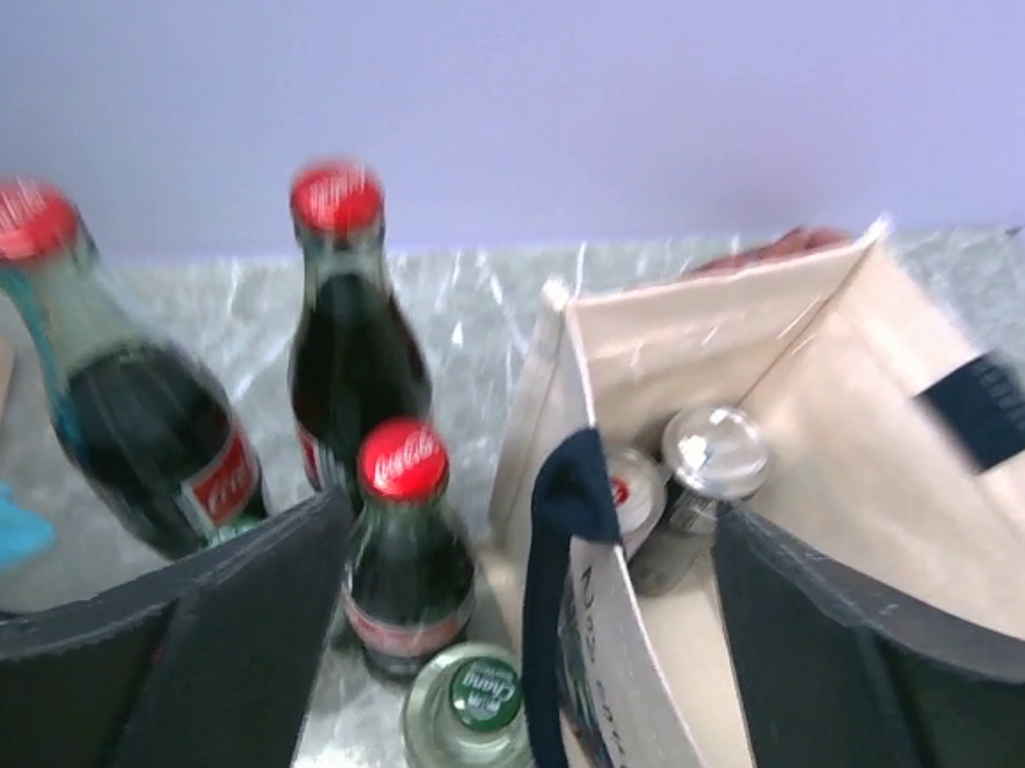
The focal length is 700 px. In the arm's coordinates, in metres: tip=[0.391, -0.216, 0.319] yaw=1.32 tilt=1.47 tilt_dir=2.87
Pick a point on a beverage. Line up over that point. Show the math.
Beverage: pixel (462, 712)
Going straight down, the gripper lands at: (472, 668)
Error right in the picture: about -0.001 m
Error up in the picture: about -0.015 m
Picture right, in the arm's axes = (cos(yaw), sin(yaw)) = (cos(1.32), sin(1.32)) = (0.248, 0.969)
Picture up, in the arm's axes = (-sin(yaw), cos(yaw)) = (-0.969, 0.248)
Move = error right * picture right + error up * picture up = -0.001 * (0.248, 0.969) + (-0.015) * (-0.969, 0.248) = (0.014, -0.005) m
Target = tip + move = (0.391, -0.216) + (0.014, -0.005) = (0.405, -0.221) m
Length of the move = sqrt(0.014^2 + (-0.005)^2) = 0.015 m
Lined up before the move (within 0.02 m)? 0.015 < 0.02, so yes
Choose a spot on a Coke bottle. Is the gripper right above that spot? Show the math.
Coke bottle: pixel (144, 420)
Going straight down, the gripper lands at: (472, 668)
Error right in the picture: about -0.128 m
Error up in the picture: about 0.071 m
Picture right, in the arm's axes = (cos(yaw), sin(yaw)) = (cos(1.32), sin(1.32)) = (0.248, 0.969)
Picture up, in the arm's axes = (-sin(yaw), cos(yaw)) = (-0.969, 0.248)
Move = error right * picture right + error up * picture up = -0.128 * (0.248, 0.969) + 0.071 * (-0.969, 0.248) = (-0.101, -0.106) m
Target = tip + move = (0.391, -0.216) + (-0.101, -0.106) = (0.290, -0.322) m
Length of the move = sqrt((-0.101)^2 + (-0.106)^2) = 0.146 m
Lined up (within 0.02 m)? 0.146 >= 0.02, so no
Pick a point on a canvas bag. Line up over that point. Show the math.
Canvas bag: pixel (829, 344)
Going straight down, the gripper lands at: (472, 668)
Error right in the picture: about 0.141 m
Error up in the picture: about 0.133 m
Picture right, in the arm's axes = (cos(yaw), sin(yaw)) = (cos(1.32), sin(1.32)) = (0.248, 0.969)
Picture up, in the arm's axes = (-sin(yaw), cos(yaw)) = (-0.969, 0.248)
Move = error right * picture right + error up * picture up = 0.141 * (0.248, 0.969) + 0.133 * (-0.969, 0.248) = (-0.094, 0.170) m
Target = tip + move = (0.391, -0.216) + (-0.094, 0.170) = (0.297, -0.046) m
Length of the move = sqrt((-0.094)^2 + 0.170^2) = 0.194 m
Lined up before the move (within 0.02 m)? 0.194 >= 0.02, so no
